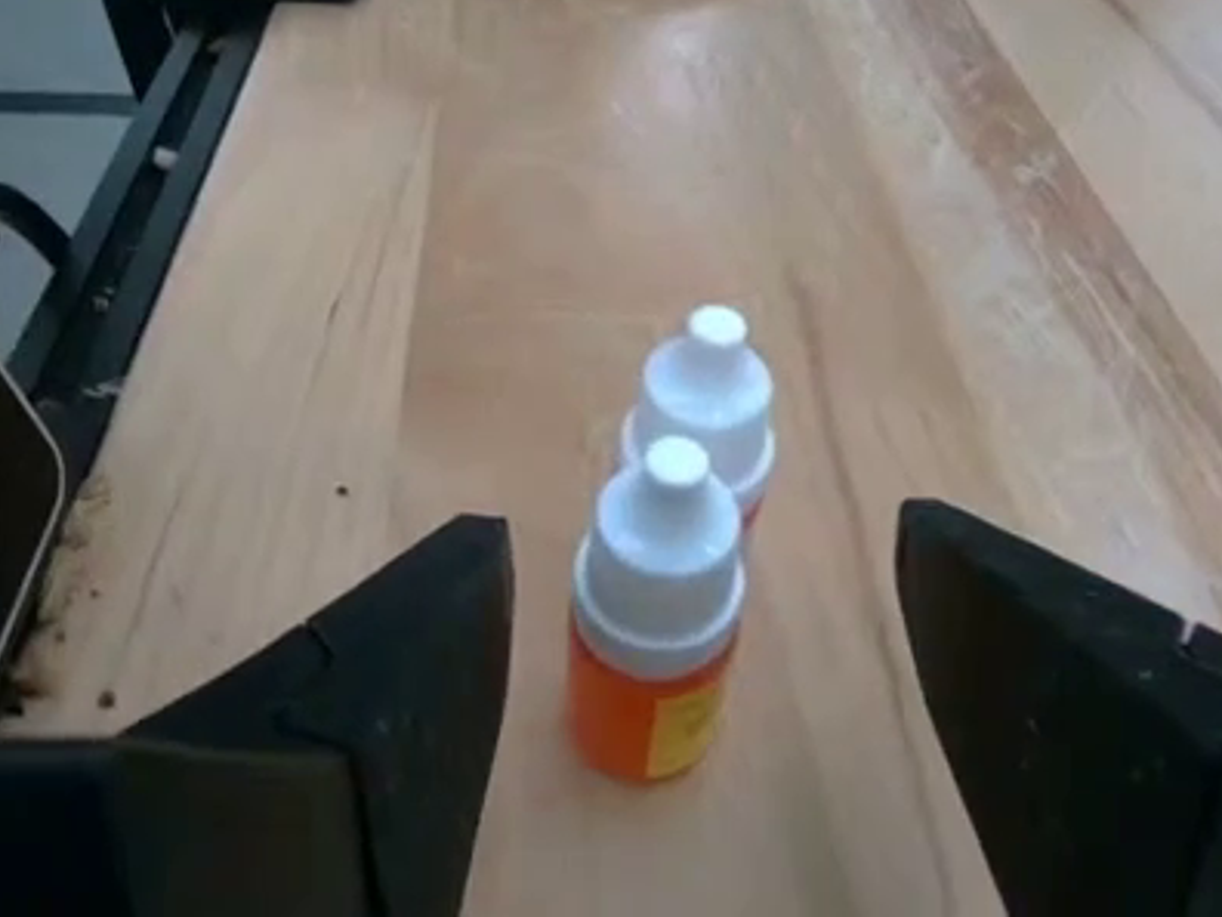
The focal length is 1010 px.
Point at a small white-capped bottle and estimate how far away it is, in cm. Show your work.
Pixel: (708, 378)
Opposite edges: (643, 386), (771, 431)
Size in pixels = √((771 − 643)² + (431 − 386)²) = 136 px
Physical size ≈ 1.5 cm
Depth = focal length × physical size / size in pixels = 1010 × 1.5 / 136 = 11.1 cm
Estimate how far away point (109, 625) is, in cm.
12.9
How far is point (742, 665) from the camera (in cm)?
13.1
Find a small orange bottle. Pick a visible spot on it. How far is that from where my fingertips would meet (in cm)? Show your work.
Where the fingertips would meet: at (711, 539), depth ≈ 10.9 cm
Small orange bottle: at (658, 572), depth ≈ 9.3 cm
Ahead = object depth − fingertip depth = 9.3 − 10.9 = -1.6 cm
Right of the fingertips ≈ -0.6 cm
Down from the fingertips ≈ 0.1 cm
Distance = √(ahead² + right² + down²) = √((-1.6)² + (-0.6)² + 0.1²) = 1.7 cm
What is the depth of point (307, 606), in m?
0.133
